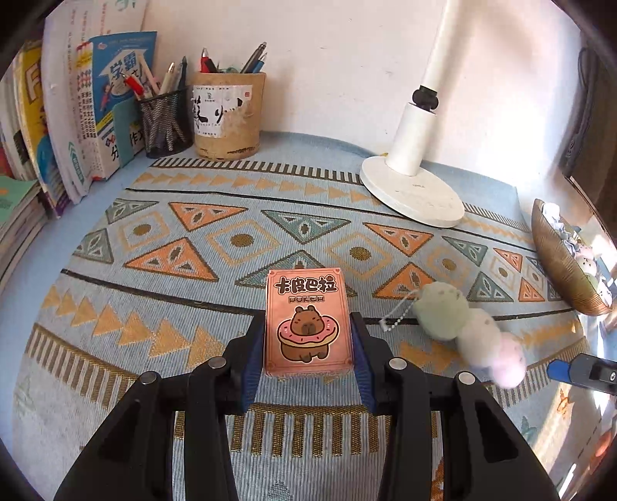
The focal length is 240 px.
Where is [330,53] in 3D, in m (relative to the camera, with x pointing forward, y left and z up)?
(0.246, -0.036, 0.293)

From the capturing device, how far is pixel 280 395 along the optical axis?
0.376 ft

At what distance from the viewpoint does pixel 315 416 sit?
10.9 centimetres

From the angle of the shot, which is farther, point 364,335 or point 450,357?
point 450,357

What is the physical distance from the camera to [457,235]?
251 mm

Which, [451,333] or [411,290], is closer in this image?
[451,333]

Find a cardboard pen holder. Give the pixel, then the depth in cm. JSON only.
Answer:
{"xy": [226, 116], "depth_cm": 23.9}

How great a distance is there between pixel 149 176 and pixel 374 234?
28.0 centimetres

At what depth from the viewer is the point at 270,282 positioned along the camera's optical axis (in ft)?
0.408

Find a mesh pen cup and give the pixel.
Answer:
(166, 121)

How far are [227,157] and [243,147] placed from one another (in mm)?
25

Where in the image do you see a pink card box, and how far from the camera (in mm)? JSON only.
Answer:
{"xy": [309, 322], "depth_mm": 109}

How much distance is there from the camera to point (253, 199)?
0.234m

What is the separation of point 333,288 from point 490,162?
1.524 feet

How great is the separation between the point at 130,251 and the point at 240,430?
0.539 feet

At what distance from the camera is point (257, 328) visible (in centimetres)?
10.0

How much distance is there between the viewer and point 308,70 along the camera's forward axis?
0.878 ft

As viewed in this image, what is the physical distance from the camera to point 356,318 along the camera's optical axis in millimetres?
109

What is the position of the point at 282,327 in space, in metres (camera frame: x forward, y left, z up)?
(0.108, 0.011, -0.033)

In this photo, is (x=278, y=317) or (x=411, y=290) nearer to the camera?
(x=278, y=317)
